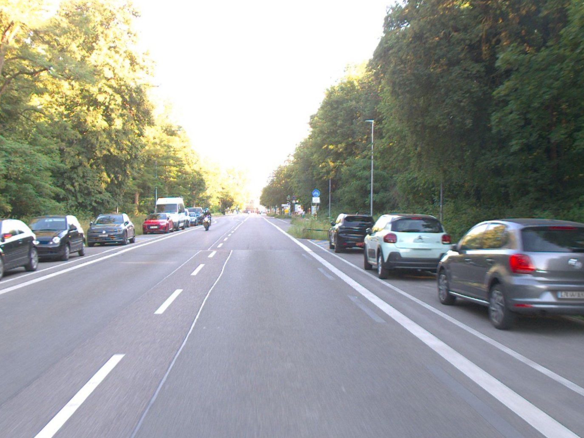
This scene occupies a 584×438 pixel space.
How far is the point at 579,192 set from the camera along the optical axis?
23.1 metres

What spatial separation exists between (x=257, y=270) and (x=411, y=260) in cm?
400

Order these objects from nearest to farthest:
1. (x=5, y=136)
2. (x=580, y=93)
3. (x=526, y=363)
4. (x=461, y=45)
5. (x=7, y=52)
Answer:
(x=526, y=363) → (x=580, y=93) → (x=461, y=45) → (x=7, y=52) → (x=5, y=136)

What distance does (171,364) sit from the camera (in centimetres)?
680

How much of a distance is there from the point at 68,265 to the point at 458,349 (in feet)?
48.1

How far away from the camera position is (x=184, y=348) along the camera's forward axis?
7.65 metres

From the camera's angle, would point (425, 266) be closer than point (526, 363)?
No

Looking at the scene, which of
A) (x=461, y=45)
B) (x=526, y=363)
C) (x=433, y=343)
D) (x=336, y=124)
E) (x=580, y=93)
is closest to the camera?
(x=526, y=363)

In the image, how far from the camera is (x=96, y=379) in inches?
248

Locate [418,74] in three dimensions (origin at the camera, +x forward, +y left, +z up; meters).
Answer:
(24.23, -4.44, 4.83)

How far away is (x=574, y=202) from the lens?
22902mm

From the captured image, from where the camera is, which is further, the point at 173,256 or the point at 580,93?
the point at 173,256

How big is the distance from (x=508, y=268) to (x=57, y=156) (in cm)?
4053

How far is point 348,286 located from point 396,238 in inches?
91.5

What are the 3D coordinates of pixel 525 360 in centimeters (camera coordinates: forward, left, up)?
(728, -243, -141)

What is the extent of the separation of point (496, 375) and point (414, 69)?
57.7ft

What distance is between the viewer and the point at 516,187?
25.1m

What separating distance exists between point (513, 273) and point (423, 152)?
17.4 m

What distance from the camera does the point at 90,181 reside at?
5401cm

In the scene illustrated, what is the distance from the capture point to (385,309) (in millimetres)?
10868

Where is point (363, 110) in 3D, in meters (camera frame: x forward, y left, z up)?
(69.72, -7.25, 10.44)

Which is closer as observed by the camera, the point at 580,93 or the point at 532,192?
the point at 580,93

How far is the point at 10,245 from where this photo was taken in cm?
1652
